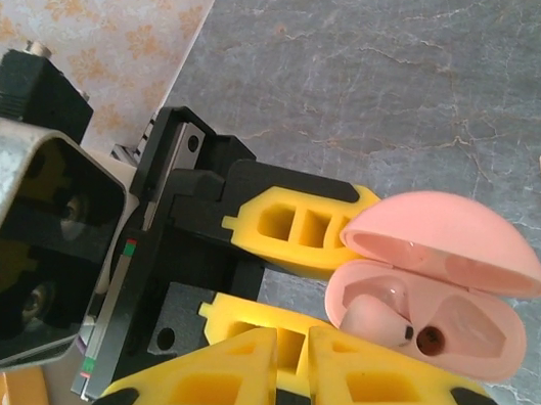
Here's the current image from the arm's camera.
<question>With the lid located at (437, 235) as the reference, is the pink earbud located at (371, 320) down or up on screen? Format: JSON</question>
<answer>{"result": "down"}</answer>
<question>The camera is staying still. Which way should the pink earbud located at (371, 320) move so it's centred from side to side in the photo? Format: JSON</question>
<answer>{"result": "left"}</answer>
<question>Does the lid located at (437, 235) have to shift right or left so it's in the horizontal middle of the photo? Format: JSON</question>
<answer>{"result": "left"}</answer>
